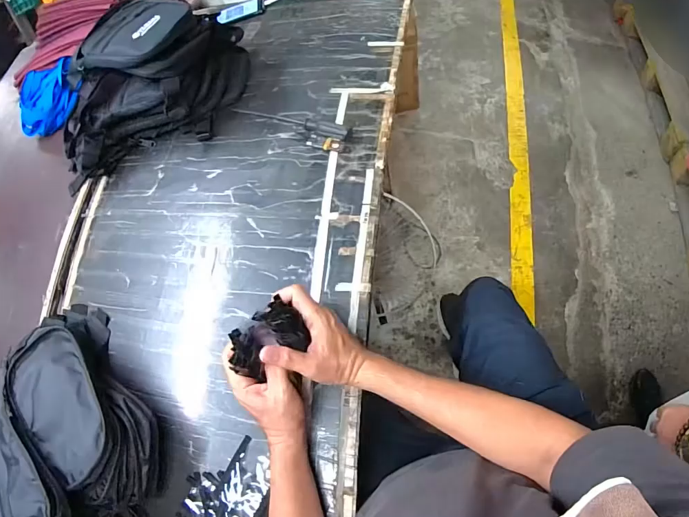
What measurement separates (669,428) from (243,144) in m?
0.82

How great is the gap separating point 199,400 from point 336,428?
0.21 meters

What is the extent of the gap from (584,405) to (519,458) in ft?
0.82

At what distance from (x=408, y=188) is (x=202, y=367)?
1132 mm

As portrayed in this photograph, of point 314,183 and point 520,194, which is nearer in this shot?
point 314,183

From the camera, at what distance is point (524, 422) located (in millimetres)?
381

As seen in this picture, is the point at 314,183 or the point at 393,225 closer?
the point at 314,183

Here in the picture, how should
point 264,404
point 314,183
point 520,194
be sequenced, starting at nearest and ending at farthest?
1. point 264,404
2. point 314,183
3. point 520,194

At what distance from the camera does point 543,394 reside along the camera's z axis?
1.791 feet

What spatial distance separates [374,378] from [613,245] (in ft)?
4.13

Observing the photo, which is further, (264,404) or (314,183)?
(314,183)

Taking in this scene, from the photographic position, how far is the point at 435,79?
1.73 m

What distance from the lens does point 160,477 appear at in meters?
0.53

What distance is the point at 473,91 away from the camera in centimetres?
168.3

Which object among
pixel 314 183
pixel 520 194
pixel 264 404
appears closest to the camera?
pixel 264 404

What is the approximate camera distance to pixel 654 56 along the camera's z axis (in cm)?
143.9

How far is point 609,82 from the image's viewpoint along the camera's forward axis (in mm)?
1625

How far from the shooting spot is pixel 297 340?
49.3cm

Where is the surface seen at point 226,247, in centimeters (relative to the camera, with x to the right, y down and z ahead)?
(-19.3, -1.7, 66.7)

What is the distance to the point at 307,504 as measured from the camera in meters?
0.45

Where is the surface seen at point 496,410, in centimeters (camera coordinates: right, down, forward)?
(15.3, 16.2, 40.4)

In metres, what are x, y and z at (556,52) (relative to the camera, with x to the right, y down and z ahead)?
(0.984, -1.020, 1.698)

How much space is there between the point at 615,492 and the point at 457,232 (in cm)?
130.1
